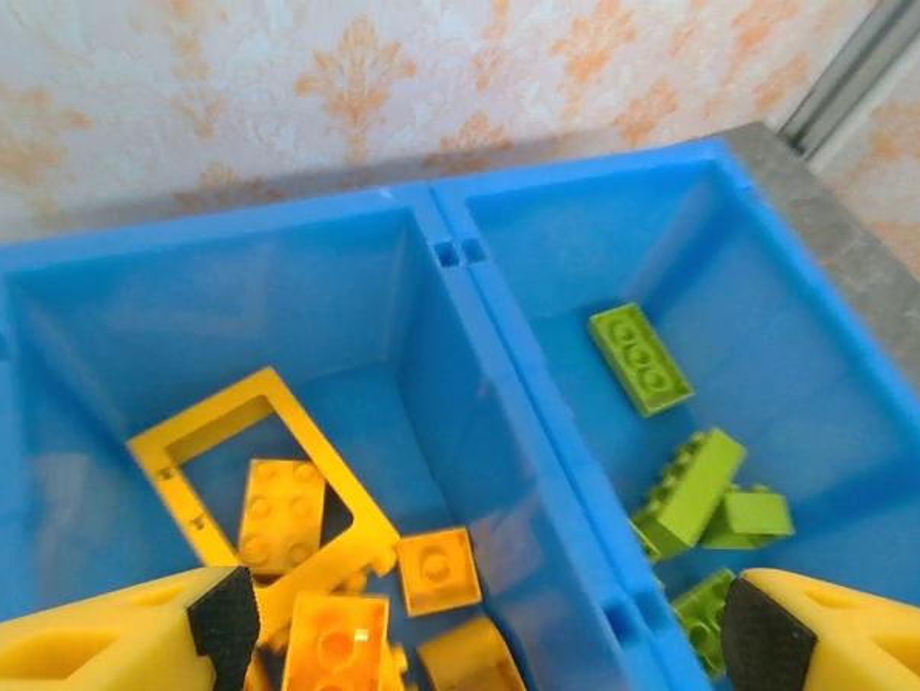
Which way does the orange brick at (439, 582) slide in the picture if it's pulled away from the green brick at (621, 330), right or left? Left.
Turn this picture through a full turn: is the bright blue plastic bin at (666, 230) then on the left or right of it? Right.
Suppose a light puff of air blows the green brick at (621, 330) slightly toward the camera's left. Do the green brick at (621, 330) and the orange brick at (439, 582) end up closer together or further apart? Closer together.
